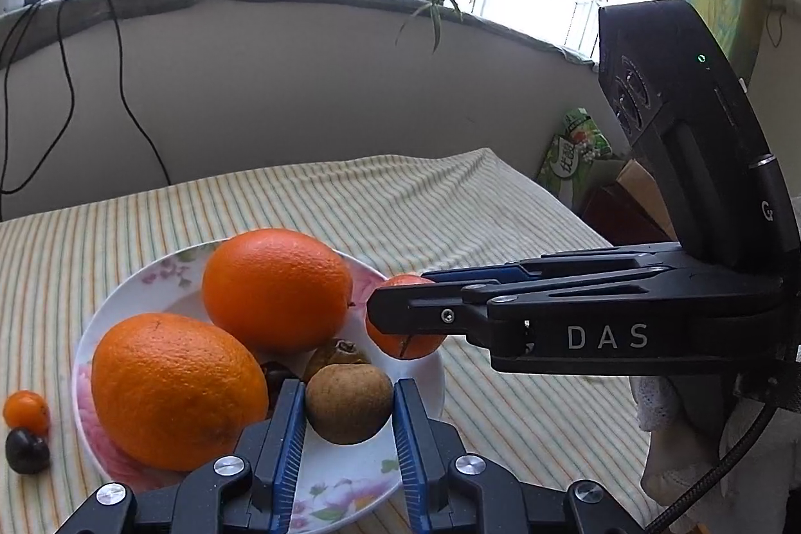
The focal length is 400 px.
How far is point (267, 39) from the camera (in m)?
0.396
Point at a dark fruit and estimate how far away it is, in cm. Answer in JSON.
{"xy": [26, 449], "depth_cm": 12.4}
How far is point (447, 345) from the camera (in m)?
0.235
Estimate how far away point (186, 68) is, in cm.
37.4
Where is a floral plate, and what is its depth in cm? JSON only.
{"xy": [344, 480], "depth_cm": 14.3}
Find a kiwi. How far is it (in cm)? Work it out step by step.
Position in the image: (348, 396)
Edges: (305, 403), (392, 403)
Size in pixels = 392 - 305 = 87 px
True size ≈ 2.5 cm
Depth = focal length · true size / size in pixels = 400 · 2.5 / 87 = 11.5 cm
